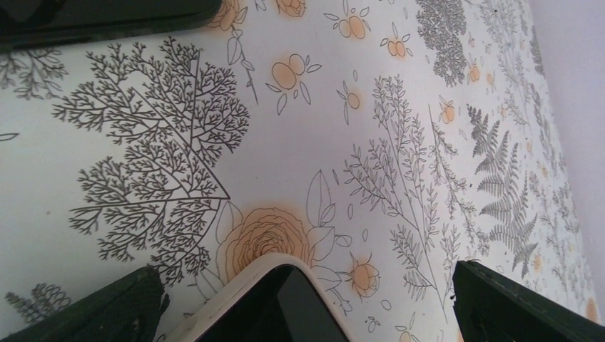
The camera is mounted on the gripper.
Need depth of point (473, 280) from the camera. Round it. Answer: As far as I can tell, point (473, 280) is 9 cm from the camera.
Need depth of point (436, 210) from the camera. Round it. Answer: As far as I can tell, point (436, 210) is 19 cm from the camera.
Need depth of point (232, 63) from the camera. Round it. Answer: As far as I can tell, point (232, 63) is 12 cm from the camera.
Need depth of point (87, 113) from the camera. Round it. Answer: As far as I can tell, point (87, 113) is 9 cm from the camera.
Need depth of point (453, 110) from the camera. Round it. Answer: As far as I can tell, point (453, 110) is 22 cm from the camera.
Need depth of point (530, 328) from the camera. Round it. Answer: As far as I can tell, point (530, 328) is 6 cm from the camera.
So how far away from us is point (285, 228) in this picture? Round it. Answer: The distance between the lens and point (285, 228) is 13 cm.
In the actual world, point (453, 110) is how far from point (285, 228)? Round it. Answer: distance from point (453, 110) to point (285, 228) is roughly 16 cm
